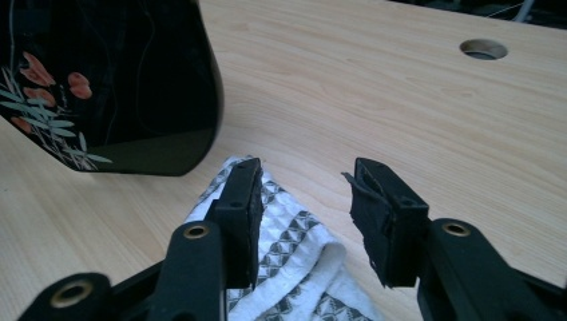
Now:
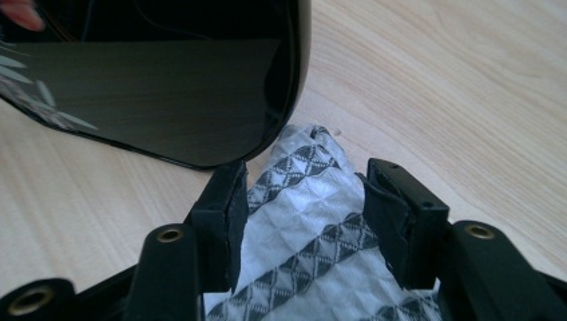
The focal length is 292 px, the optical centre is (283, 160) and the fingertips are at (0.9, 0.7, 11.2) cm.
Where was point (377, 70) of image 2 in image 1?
[286, 122]
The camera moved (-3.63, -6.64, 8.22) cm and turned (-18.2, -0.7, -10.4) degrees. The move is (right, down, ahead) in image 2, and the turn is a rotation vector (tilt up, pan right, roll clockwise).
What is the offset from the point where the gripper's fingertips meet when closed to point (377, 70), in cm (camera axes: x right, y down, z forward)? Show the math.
Same point in image 1: (286, 122)
Lens distortion: small
Without the rotation = (286, 122) rotated by (18.2, 0.7, 10.4) degrees = (307, 22)
Parallax in x = 307 − 377 = -70 px
Pixels from centre = 307 − 283 = 24 px
Depth = (focal length × move right − pixels from centre × move ahead) / parallax = (292 × (-3.63) − 24 × 8.22) / (-70) = (-1059.96 − 197.28) / (-70) = -1257.24 / (-70) = 18.0 cm
Right of the camera = (x − centre x) × depth / focal length = (377 − 283) × 18.0 / 292 = 5.8 cm
Down from the camera = (y − centre y) × depth / focal length = (70 − 160) × 18.0 / 292 = -5.5 cm
From the fingertips = (right, down, depth) − fingertips = (5.8, -5.5, 18.0) − (0.9, 0.7, 11.2) = (4.9, -6.2, 6.8) cm
If I closed now, would that point be between the fingertips? no
